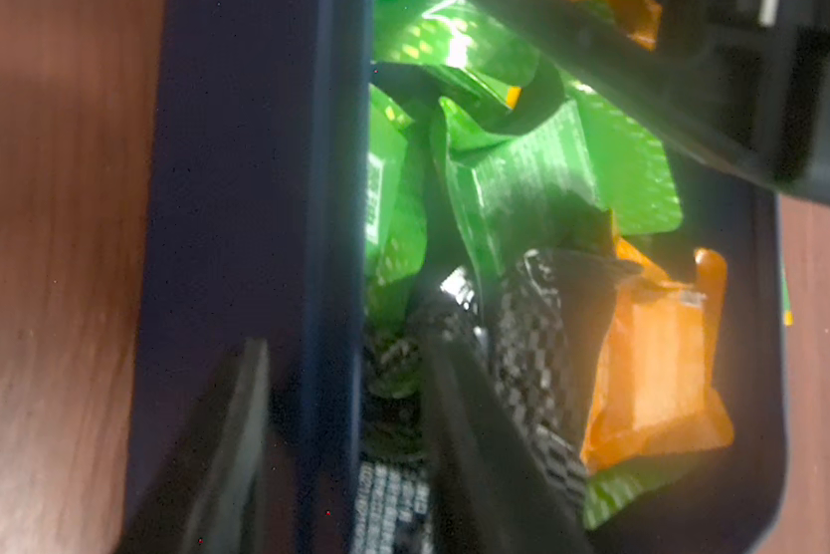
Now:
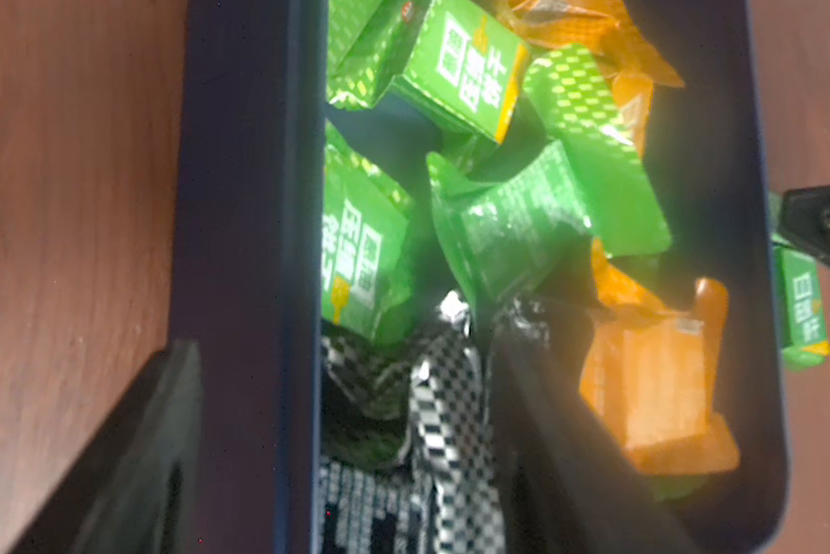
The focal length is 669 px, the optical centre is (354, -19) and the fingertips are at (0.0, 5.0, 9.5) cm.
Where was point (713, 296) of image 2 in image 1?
[711, 267]
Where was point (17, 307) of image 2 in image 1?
out of view
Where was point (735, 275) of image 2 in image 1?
[735, 247]
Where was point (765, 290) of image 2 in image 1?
[768, 263]
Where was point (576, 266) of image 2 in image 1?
[582, 238]
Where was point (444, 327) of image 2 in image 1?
[449, 303]
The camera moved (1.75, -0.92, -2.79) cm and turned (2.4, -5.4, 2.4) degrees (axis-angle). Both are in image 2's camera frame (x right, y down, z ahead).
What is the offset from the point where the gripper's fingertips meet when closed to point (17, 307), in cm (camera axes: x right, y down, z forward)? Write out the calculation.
In image 1: out of view, so can't triangulate
Depth by eye: about 14.1 cm
Right of the camera: about -7.1 cm
Down from the camera: about 6.4 cm
Offset = (right, down, depth) - fingertips = (-7.1, 6.4, 14.1) - (0.0, 5.0, 9.5) = (-7.1, 1.4, 4.6) cm
If I closed now, would that point be between the fingertips? no
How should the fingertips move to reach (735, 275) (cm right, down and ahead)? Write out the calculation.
In image 1: (735, 247)
Lens distortion: small
Without the rotation = (735, 247) rotated by (-2.4, 5.4, -2.4) degrees = (844, 279)
Disparity in x = 844 - 735 = 109 px
Pixels from centre = 844 - 354 = 490 px
Depth = (focal length * move right - pixels from centre * move ahead) / disparity = (669 * 1.75 - 490 * (-2.79)) / 109 = (1170.75 - (-1367.1)) / 109 = 2537.85 / 109 = 23.3 cm
Right of the camera: about 13.3 cm
Down from the camera: about 9.6 cm
Offset = (right, down, depth) - fingertips = (13.3, 9.6, 23.3) - (0.0, 5.0, 9.5) = (13.3, 4.6, 13.8) cm
If I closed now, would that point be between the fingertips? no
